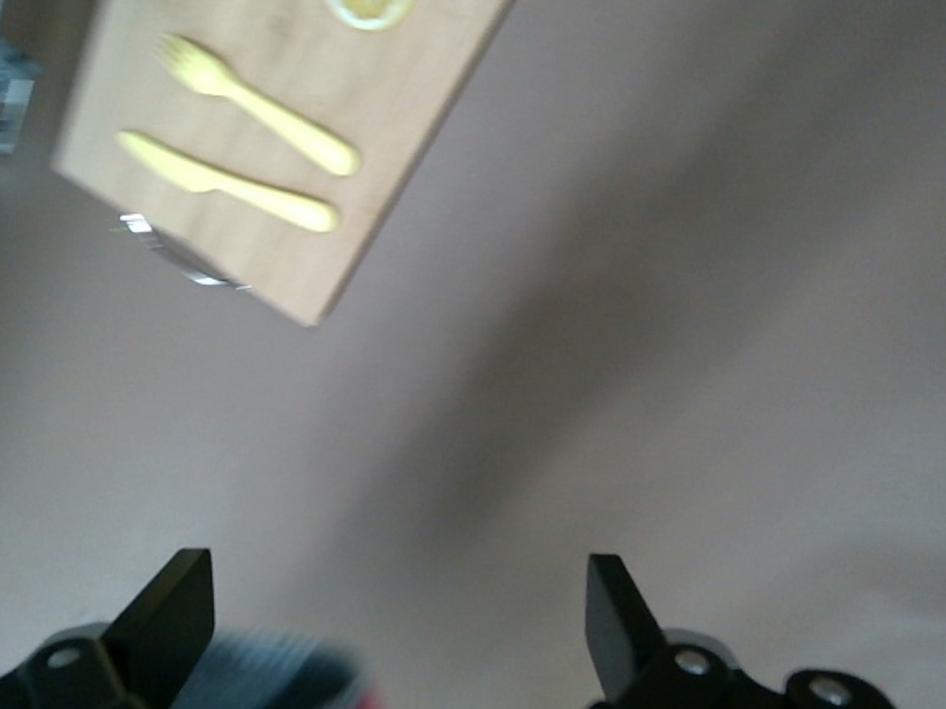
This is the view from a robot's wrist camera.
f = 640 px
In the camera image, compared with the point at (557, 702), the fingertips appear higher.
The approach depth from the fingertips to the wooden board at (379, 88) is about 30 centimeters.
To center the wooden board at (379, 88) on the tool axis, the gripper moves 3 centimeters left and 20 centimeters up.
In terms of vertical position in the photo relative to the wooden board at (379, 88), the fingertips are further down.
